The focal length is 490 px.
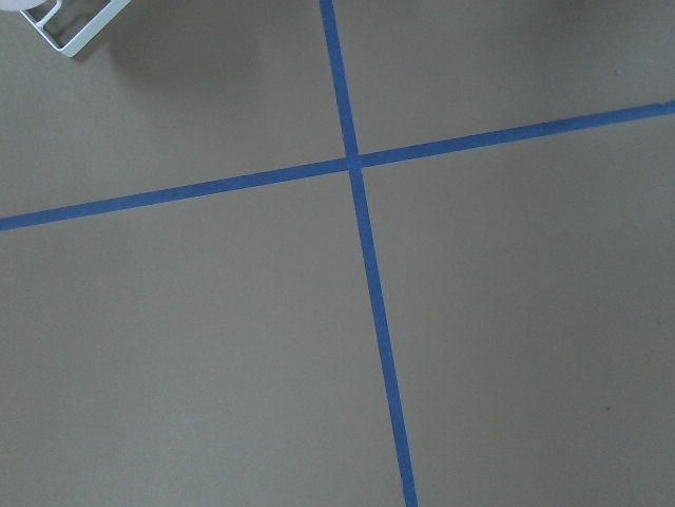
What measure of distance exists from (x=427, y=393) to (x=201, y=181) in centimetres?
24.0

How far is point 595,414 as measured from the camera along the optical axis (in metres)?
0.375

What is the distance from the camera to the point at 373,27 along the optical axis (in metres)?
0.370

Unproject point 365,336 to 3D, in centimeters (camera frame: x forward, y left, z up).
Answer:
(38.0, -2.1, -6.2)

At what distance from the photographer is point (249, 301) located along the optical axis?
38.3cm

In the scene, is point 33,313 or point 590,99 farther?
point 33,313

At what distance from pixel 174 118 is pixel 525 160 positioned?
0.270m

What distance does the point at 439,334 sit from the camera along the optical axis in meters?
0.378

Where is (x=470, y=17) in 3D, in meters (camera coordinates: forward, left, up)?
(0.367, -0.099, 0.179)

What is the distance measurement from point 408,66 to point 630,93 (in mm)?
166

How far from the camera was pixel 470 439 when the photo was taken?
1.249 feet

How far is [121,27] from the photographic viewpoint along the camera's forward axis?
0.377 meters

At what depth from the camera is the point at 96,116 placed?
15.01 inches

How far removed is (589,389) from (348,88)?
294 millimetres

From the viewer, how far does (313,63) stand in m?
0.373

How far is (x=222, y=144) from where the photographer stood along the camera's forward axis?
1.241 ft

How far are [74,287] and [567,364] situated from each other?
38.9 cm

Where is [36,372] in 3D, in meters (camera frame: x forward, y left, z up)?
(0.392, 0.242, -0.093)

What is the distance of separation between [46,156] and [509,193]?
1.182 feet
